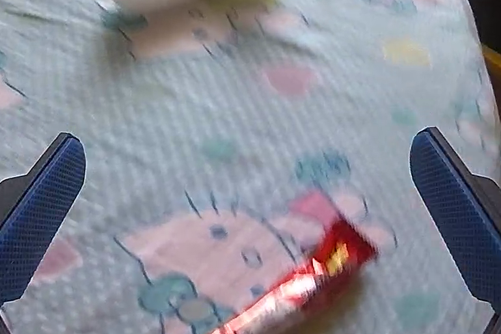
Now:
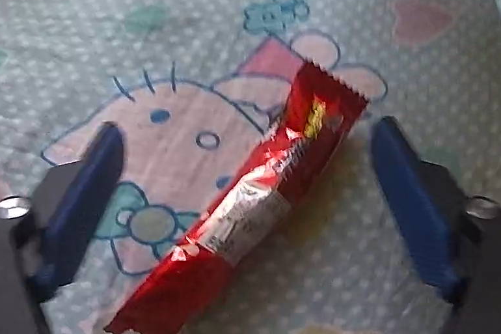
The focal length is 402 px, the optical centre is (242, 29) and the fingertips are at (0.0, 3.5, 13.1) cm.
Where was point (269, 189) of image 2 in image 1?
[292, 302]
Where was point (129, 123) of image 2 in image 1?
[192, 232]
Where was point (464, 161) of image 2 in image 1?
[442, 306]
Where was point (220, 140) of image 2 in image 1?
[261, 259]
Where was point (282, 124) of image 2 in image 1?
[310, 255]
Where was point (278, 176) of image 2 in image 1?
[300, 295]
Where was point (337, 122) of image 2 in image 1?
[352, 262]
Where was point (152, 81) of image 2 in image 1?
[217, 202]
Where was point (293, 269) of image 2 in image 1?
out of view
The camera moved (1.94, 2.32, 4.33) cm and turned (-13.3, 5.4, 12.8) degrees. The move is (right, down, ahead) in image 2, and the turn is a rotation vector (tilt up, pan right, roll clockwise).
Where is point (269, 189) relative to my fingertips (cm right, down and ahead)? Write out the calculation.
Same point in image 1: (292, 302)
Lens distortion: too large to triangulate
Depth by eye ~ 11.5 cm
Right of the camera ~ 0.8 cm
Down from the camera ~ 4.8 cm
Offset = (right, down, depth) - fingertips = (0.8, 4.8, 11.5) - (0.0, 3.5, 13.1) = (0.8, 1.3, -1.6) cm
Would closing now pinch that exact spot? yes
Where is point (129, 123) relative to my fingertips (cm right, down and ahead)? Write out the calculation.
Same point in image 1: (192, 232)
Lens distortion: too large to triangulate
Depth by eye ~ 14.5 cm
Right of the camera ~ -4.3 cm
Down from the camera ~ 3.6 cm
Offset = (right, down, depth) - fingertips = (-4.3, 3.6, 14.5) - (0.0, 3.5, 13.1) = (-4.3, 0.1, 1.4) cm
Would closing now pinch that exact spot? maybe
